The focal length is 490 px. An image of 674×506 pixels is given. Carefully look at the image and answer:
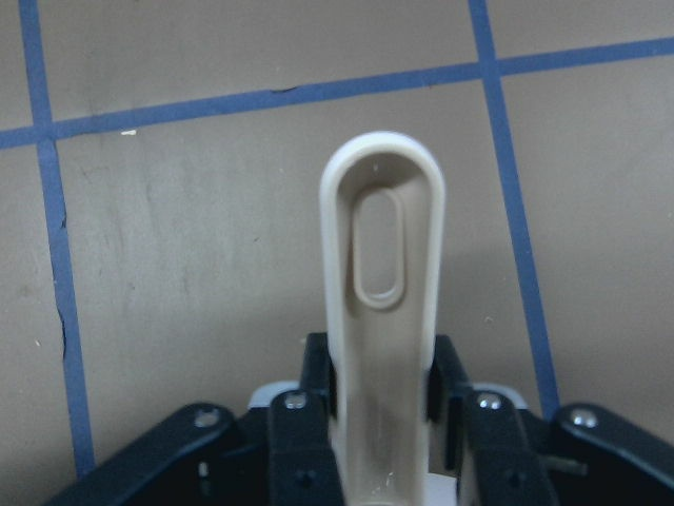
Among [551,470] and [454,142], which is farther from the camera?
[454,142]

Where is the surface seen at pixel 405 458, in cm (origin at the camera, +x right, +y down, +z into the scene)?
(2.2, 7.0, 16.5)

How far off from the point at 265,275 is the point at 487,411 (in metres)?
0.162

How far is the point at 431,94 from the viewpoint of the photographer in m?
0.258

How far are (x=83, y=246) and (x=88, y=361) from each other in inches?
2.29

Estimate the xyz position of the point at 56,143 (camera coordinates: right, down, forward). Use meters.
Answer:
(-0.150, -0.057, 0.255)

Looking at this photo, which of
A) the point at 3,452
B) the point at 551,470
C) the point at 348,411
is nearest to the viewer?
the point at 551,470

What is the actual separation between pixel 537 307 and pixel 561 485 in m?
0.152

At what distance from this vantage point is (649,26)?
26.1 cm

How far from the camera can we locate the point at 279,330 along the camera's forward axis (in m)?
0.245

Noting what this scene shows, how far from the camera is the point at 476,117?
10.09 inches

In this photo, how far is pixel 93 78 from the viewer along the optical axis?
10.18 inches

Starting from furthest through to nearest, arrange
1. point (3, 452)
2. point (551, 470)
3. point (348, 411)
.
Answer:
point (3, 452) → point (348, 411) → point (551, 470)

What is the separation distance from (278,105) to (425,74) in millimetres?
80

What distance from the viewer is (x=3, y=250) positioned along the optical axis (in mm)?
249

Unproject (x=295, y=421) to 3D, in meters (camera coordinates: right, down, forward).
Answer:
(-0.010, 0.035, 0.100)

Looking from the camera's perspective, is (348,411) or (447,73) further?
(447,73)

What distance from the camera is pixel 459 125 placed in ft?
0.840

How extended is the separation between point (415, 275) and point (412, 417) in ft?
0.153

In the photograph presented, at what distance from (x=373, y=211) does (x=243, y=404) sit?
11.5 centimetres

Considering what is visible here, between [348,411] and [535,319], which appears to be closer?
[348,411]

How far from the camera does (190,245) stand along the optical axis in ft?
0.819

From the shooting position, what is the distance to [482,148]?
0.836ft
